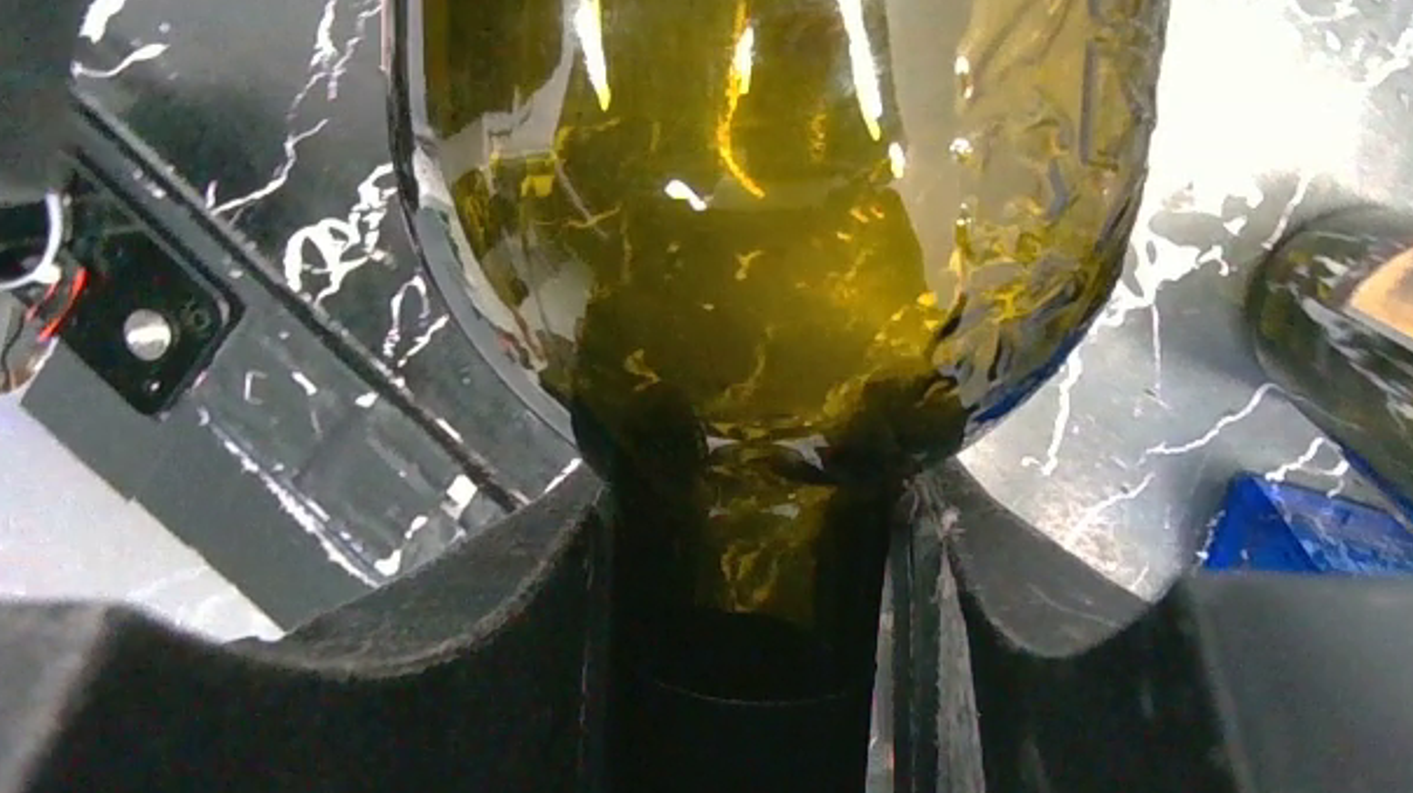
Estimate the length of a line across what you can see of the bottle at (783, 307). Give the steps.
Real span: about 6.5 cm
Edges: (450, 307), (1098, 307)
Span in the image = 1098 - 450 = 648 px
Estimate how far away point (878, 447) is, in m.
0.098
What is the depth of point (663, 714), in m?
0.108
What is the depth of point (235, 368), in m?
0.422
